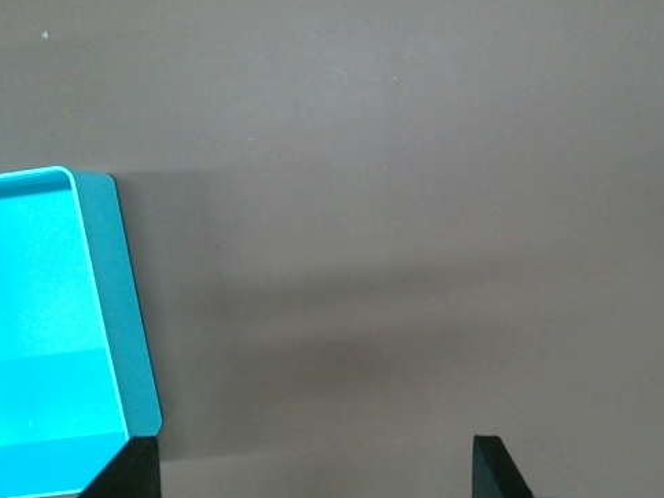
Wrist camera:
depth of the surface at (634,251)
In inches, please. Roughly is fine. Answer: It's about 23 in away.
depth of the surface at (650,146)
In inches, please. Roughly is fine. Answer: It's about 22 in away.
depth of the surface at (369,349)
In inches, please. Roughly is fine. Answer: It's about 24 in away.
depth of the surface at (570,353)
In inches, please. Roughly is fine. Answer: It's about 24 in away.
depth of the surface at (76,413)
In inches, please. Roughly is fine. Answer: It's about 25 in away.
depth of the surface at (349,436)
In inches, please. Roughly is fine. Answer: It's about 25 in away.
